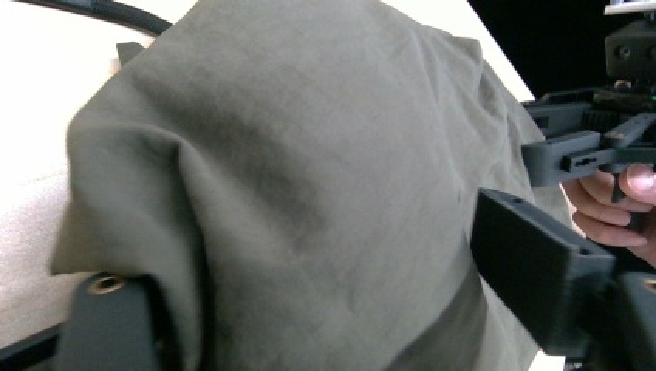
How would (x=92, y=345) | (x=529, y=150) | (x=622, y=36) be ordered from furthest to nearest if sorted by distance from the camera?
(x=622, y=36) > (x=529, y=150) > (x=92, y=345)

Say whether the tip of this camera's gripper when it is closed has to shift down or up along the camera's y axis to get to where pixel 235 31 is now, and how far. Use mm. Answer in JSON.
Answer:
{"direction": "up", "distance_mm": 44}

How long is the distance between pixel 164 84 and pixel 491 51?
42.5cm

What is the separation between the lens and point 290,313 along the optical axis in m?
0.069

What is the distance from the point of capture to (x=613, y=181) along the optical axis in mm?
204

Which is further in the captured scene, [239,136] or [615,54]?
[615,54]

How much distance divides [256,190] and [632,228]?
0.267 m

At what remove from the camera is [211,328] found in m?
0.070

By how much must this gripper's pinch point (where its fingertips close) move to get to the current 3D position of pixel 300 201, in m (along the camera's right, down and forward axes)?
(-0.015, -0.004, -0.041)

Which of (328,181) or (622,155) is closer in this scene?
(328,181)

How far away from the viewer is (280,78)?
0.076 meters

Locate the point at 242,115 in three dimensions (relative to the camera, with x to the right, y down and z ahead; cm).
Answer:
(-1.9, -1.6, 7.4)

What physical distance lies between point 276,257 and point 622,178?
0.222 meters

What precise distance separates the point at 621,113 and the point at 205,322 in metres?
0.269

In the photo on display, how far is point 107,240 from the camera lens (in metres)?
0.066

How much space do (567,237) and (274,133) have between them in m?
0.067

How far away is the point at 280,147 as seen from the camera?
0.239 feet

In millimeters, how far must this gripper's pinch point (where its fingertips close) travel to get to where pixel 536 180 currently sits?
124

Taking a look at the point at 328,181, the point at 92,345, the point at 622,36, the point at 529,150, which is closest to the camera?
the point at 92,345

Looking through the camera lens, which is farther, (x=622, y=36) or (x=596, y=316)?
(x=622, y=36)

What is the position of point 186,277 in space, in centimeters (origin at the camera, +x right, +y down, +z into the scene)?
(-3.0, 1.9, 7.0)

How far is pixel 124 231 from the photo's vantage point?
2.66 inches

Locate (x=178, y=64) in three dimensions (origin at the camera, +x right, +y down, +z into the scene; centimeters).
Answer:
(-3.4, -2.8, 7.6)

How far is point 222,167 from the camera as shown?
7.5 centimetres

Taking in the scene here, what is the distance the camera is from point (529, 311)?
7.5cm

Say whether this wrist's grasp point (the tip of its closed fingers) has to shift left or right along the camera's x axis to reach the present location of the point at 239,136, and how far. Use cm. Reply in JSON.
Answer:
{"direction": "left", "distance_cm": 2.9}

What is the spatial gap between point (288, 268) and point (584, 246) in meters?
0.061
